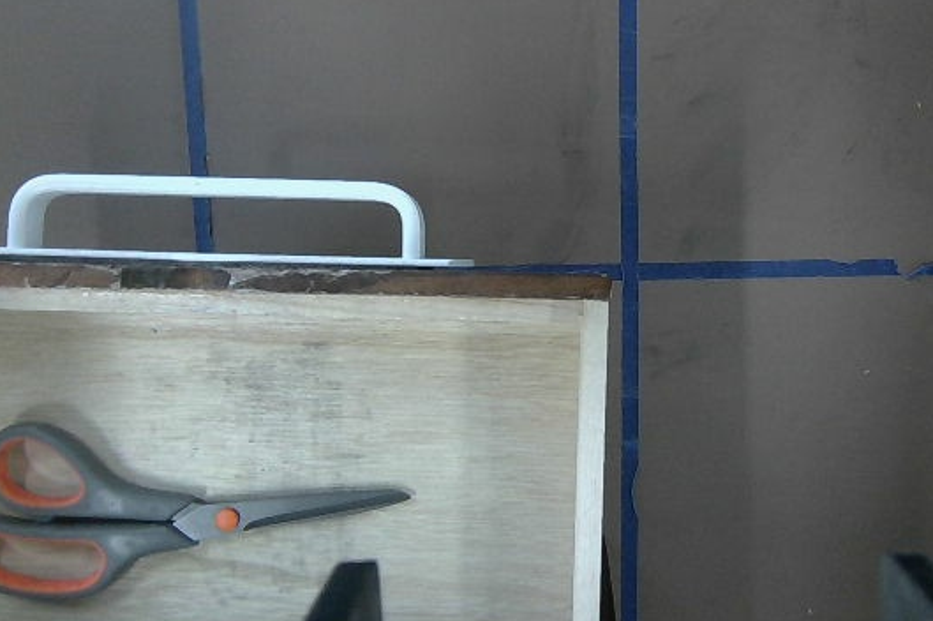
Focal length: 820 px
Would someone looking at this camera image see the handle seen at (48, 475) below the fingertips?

no

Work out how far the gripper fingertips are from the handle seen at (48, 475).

around 31.1 centimetres

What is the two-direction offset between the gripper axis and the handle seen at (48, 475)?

left 23.8 centimetres, down 4.8 centimetres

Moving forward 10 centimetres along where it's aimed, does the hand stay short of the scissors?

yes

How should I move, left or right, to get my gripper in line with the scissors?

left

